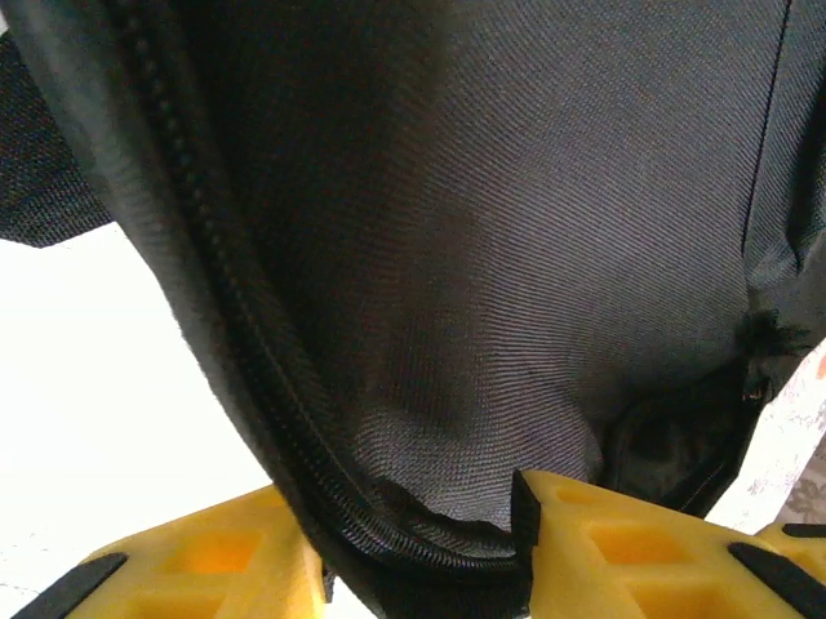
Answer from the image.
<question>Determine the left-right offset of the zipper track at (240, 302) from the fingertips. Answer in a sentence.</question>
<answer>The side-to-side move that centers the gripper on the zipper track at (240, 302) is 0.9 inches left.</answer>
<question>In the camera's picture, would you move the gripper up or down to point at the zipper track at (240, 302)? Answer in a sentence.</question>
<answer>Seen from the hand camera, aiming at the zipper track at (240, 302) calls for a shift up.</answer>
